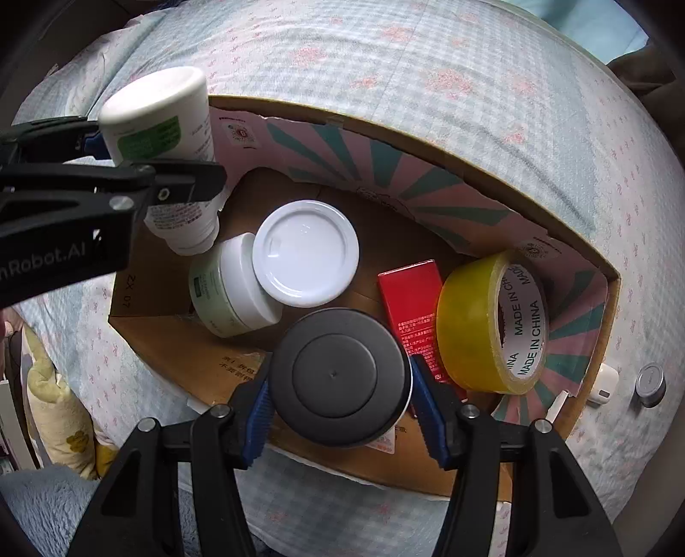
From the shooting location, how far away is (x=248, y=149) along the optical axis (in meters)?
0.181

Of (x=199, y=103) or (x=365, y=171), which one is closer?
(x=199, y=103)

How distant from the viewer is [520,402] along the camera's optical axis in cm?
15.6

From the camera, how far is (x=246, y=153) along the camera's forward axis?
0.611 feet

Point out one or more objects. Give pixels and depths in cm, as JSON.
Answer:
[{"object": "black-capped jar", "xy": [340, 377], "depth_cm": 8.6}, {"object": "white lid", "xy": [306, 253], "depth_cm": 16.2}, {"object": "pale green jar", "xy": [231, 291], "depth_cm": 15.2}]

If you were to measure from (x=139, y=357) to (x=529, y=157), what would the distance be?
0.369m

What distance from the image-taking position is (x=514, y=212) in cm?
11.2

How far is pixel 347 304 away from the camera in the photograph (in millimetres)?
207

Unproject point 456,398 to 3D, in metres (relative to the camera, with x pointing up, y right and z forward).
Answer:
(-0.037, 0.040, 0.081)

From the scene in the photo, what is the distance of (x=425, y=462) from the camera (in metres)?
0.130

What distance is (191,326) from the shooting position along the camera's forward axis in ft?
0.626

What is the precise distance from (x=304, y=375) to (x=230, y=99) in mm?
164

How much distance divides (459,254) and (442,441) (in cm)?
16.3

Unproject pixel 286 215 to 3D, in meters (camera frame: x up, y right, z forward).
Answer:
(0.049, -0.036, 0.161)

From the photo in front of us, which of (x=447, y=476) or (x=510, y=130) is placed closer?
(x=447, y=476)

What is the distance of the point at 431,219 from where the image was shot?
6.86 inches

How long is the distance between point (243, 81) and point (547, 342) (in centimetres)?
41.2

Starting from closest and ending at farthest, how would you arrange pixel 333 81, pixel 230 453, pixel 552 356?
pixel 230 453 → pixel 552 356 → pixel 333 81
